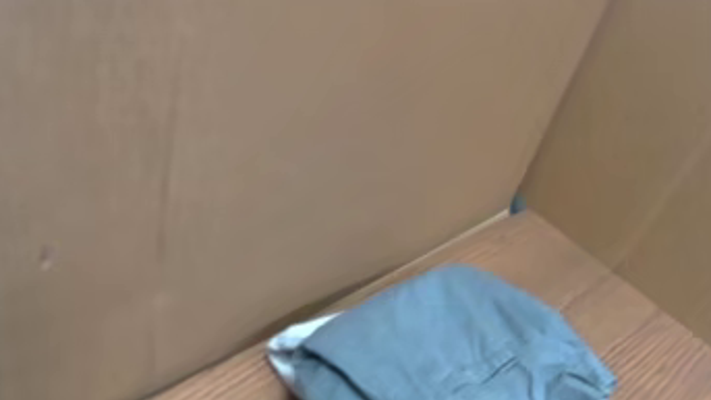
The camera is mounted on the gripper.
Q: What's the range from the camera to the surface at (510, 183)? Report lengths in inches.
A: approx. 41.5 in
Q: how much further back is the surface at (502, 144) compared to the surface at (260, 303)
Report lengths in inches.
A: approx. 8.2 in
Q: Estimate the distance from the camera to the surface at (177, 264). Report lengths in inches.
A: approx. 22.7 in
Q: Work out how far the surface at (144, 222) is from the camera's viewpoint. Report lengths in inches.
A: approx. 20.3 in
Q: Please estimate how far the surface at (260, 303) lies from the surface at (144, 222). Report lengths in inches.
A: approx. 9.1 in
Q: How far is the surface at (701, 365) from where the picture was taken? Report lengths in inches.
A: approx. 35.6 in
Q: how far the surface at (177, 264) from the surface at (510, 183)
Report lengths in inches.
A: approx. 24.6 in
